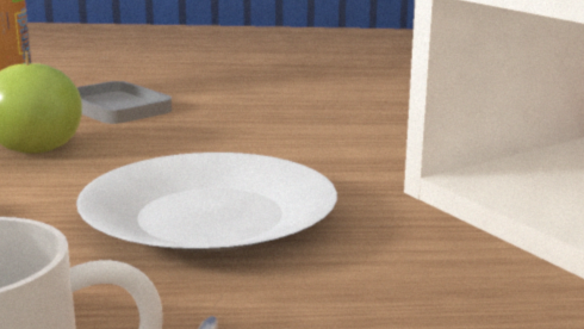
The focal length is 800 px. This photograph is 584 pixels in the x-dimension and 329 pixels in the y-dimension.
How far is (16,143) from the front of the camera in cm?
69.0

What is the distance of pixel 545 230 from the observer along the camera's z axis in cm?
52.4

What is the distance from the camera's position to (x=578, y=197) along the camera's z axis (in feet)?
1.904

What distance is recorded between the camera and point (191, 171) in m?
0.643

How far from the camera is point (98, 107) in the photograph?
0.808 m

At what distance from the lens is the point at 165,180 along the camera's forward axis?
0.629 meters

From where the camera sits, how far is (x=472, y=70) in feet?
2.014
